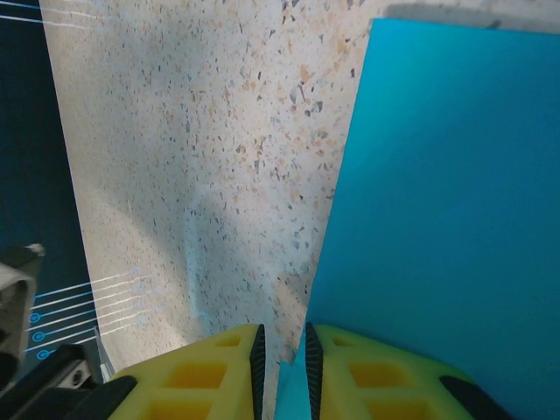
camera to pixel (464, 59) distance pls 5.3 centimeters
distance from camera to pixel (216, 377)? 7.0 centimeters
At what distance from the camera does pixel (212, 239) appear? 14.9 centimeters
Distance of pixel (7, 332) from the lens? 9.7 centimeters
